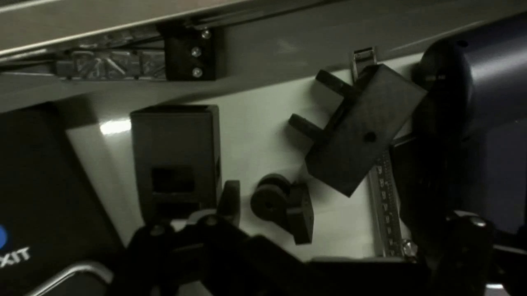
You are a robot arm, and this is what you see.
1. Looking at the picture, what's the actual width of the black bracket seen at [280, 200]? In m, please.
0.047 meters.
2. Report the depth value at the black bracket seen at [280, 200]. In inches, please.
7.7 inches.
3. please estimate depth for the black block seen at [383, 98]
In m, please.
0.175 meters.
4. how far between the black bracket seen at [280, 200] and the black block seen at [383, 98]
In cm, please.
8.8 centimeters.
